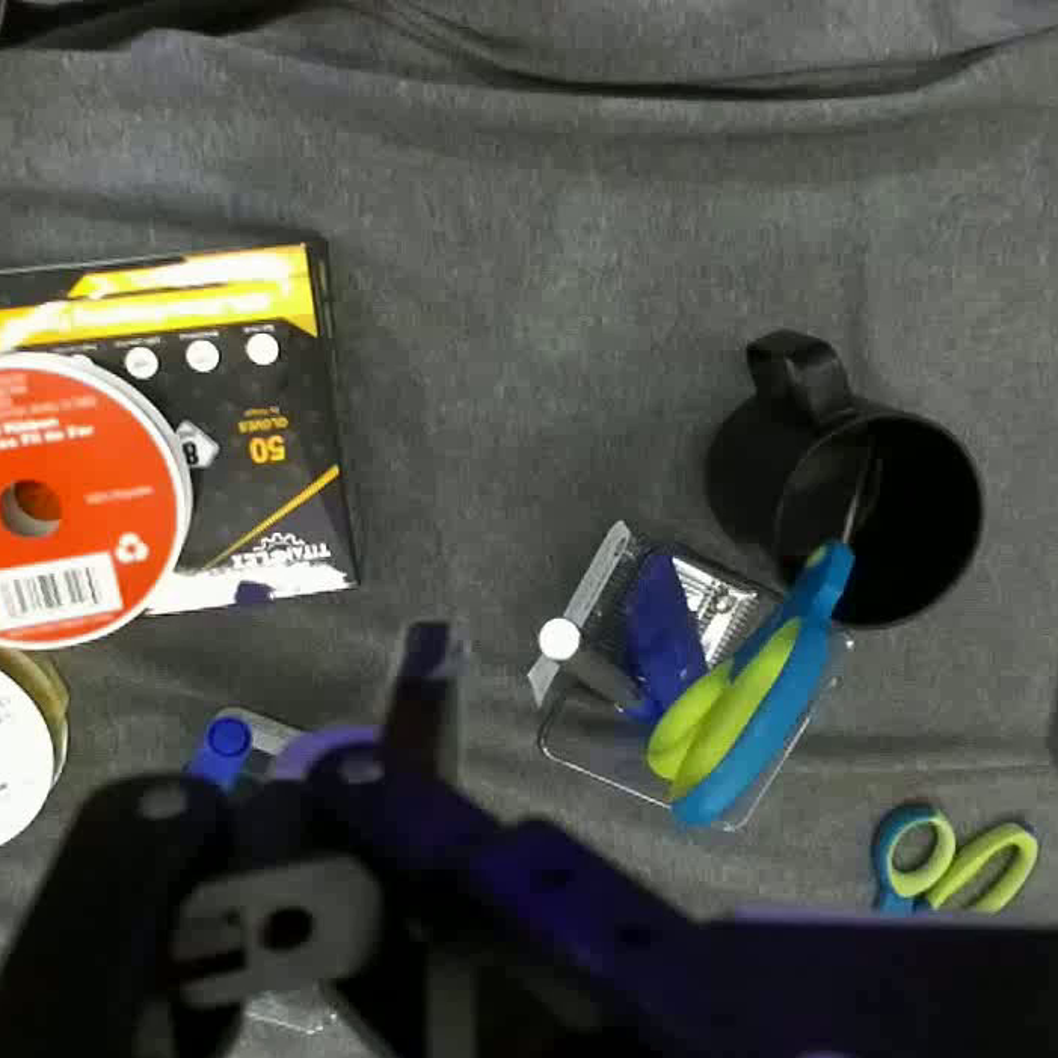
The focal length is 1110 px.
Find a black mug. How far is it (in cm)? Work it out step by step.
Position in the image: (885, 477)
Edge pixels: (734, 412), (960, 574)
Size in the image = sqrt((960 - 734)^2 + (574 - 412)^2) = 278 px
Actual size ≈ 11.5 cm
Depth = focal length * actual size / size in the image = 1110 * 11.5 / 278 = 45.9 cm
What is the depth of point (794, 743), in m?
0.544
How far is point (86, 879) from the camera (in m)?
0.095
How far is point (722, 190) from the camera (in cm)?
46.3
